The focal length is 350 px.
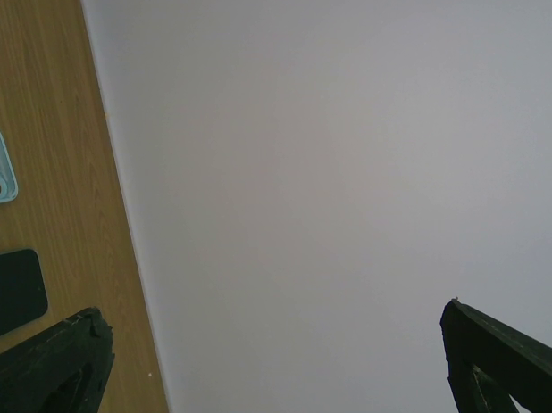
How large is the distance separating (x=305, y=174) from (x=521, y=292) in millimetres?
351

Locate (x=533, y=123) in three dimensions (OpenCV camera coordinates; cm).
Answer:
(34.6, -11.1, 46.5)

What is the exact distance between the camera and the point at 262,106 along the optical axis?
52.1 cm

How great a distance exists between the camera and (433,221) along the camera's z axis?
1.653 feet

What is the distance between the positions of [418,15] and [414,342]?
0.473 m

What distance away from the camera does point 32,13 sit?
0.415 meters

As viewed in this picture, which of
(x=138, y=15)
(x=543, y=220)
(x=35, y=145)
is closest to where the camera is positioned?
(x=35, y=145)

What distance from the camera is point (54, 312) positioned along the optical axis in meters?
0.374

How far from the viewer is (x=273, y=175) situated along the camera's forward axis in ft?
1.740

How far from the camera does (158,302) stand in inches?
22.88

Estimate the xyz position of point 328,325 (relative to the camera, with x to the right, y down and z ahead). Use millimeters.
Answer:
(82, 186, 547)

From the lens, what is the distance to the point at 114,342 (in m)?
0.464

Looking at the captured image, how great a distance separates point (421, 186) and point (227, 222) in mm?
294

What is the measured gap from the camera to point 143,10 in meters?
0.528

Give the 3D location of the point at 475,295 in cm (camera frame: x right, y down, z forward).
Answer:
(29.1, 13.0, 50.7)

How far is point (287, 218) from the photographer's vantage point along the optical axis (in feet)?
1.758

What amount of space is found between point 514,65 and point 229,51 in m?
0.394

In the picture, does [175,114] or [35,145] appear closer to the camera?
[35,145]

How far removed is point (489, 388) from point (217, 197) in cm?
49.1

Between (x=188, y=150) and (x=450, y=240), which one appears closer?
(x=450, y=240)

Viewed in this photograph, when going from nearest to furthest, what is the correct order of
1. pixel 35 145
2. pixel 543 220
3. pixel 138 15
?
pixel 35 145 → pixel 543 220 → pixel 138 15

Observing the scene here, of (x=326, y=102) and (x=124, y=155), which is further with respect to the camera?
(x=124, y=155)

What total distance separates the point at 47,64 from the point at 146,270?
1.066 feet
